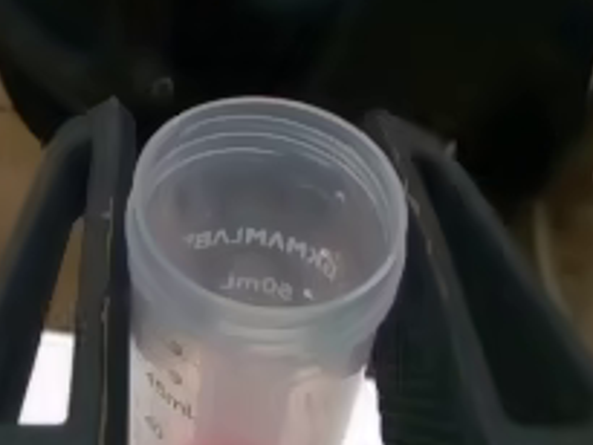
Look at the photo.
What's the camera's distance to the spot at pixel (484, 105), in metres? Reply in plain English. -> Looking through the camera, the spot at pixel (484, 105) is about 0.886 m away.
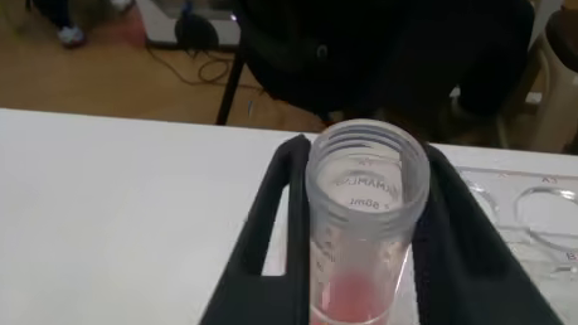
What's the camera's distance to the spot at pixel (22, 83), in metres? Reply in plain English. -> Looking through the camera, the spot at pixel (22, 83) is about 1.822 m away.
